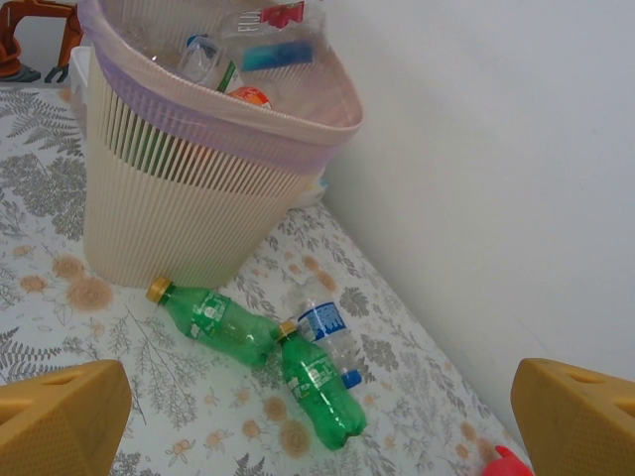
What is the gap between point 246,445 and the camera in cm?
42.7

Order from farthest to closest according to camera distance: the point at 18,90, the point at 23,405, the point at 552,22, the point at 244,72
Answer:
the point at 18,90 → the point at 552,22 → the point at 244,72 → the point at 23,405

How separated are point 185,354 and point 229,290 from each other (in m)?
0.113

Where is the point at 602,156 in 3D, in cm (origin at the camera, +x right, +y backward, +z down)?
(38.0, -51.7, -10.8)

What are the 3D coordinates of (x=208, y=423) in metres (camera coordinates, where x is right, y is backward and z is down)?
(-0.119, -0.422, 0.203)

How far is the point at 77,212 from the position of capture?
0.500 metres

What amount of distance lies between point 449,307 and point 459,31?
461mm

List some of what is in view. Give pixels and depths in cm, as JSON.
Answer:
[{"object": "bin", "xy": [169, 208], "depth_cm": 37.3}]

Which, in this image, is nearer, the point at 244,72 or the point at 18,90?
the point at 244,72

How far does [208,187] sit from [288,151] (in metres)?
0.081

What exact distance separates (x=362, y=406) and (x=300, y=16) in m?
0.499

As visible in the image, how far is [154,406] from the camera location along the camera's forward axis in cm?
40.6

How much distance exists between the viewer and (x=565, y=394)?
76 mm

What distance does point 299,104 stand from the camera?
0.484m

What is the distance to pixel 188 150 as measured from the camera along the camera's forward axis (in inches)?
12.48

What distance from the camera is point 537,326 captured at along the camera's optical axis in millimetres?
624

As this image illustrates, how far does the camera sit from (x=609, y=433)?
0.065 meters

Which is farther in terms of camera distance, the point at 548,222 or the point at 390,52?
the point at 390,52
